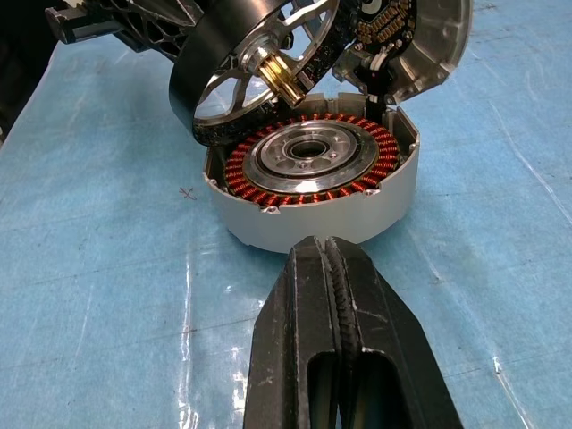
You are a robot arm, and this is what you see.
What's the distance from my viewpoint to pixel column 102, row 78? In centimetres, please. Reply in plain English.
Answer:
It's about 28.7 centimeters away.
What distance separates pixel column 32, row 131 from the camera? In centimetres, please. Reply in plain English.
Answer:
25.2 centimeters from the camera.
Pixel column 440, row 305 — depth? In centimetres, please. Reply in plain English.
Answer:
Close to 14.4 centimeters.
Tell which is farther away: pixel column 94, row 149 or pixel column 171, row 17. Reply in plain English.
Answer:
Pixel column 94, row 149 sits farther back.
